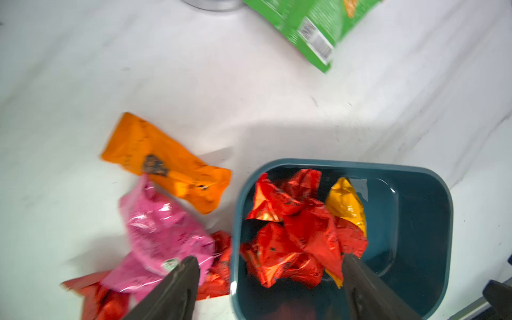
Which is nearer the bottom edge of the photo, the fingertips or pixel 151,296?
pixel 151,296
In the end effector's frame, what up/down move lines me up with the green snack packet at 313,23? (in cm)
up: 12.1
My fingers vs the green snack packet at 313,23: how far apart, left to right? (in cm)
right: 5.5
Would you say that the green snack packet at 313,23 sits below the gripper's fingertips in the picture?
no
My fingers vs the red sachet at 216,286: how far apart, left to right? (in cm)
left: 4.7
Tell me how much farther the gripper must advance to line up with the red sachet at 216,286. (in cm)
5.0
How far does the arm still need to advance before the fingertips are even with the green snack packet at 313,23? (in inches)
6.3
